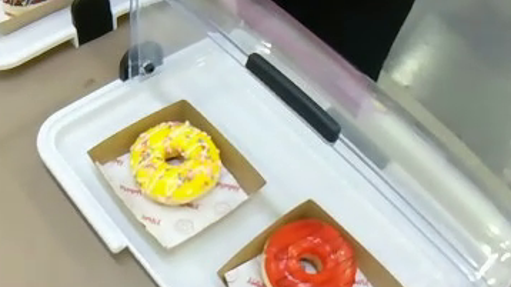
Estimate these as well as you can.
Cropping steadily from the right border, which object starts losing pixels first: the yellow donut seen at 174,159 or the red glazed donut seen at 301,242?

the red glazed donut

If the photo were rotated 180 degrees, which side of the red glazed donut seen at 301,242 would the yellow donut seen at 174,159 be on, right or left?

right

